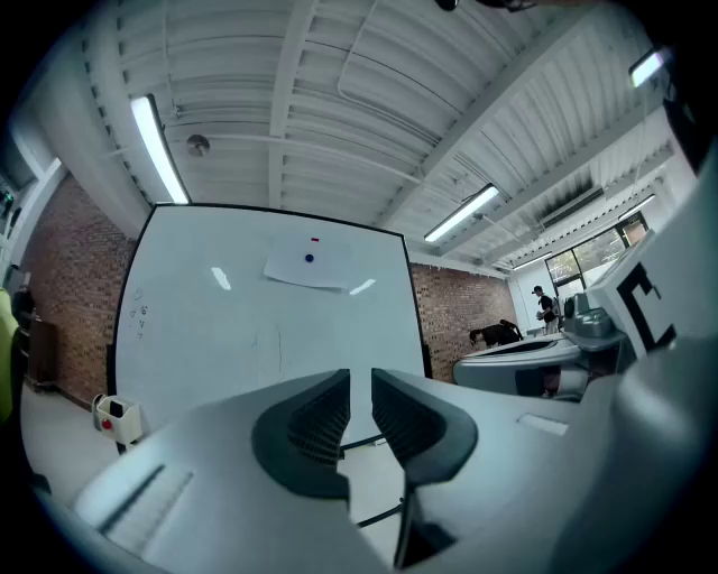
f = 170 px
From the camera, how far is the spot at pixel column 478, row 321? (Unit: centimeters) ~320 cm
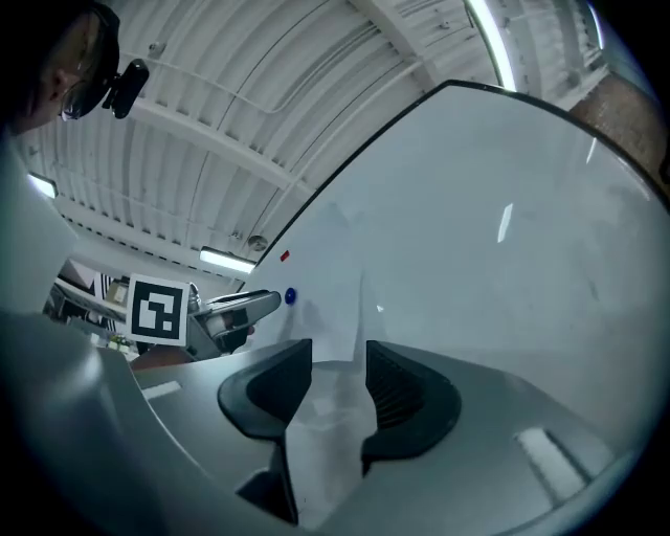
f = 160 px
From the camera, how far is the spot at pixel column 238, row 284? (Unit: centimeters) ~243 cm
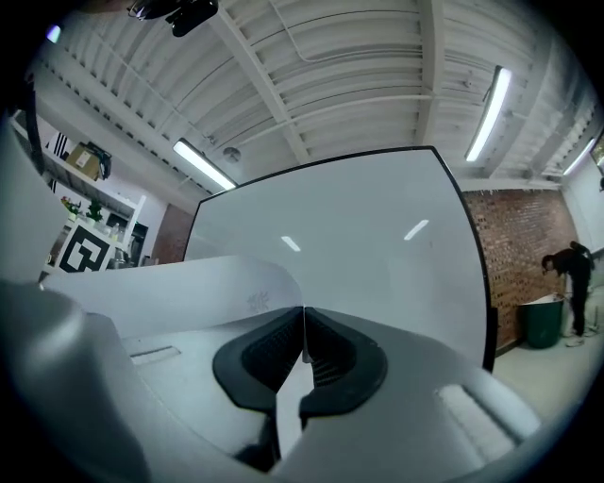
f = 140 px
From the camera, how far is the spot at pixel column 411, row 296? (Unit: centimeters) ~27 cm
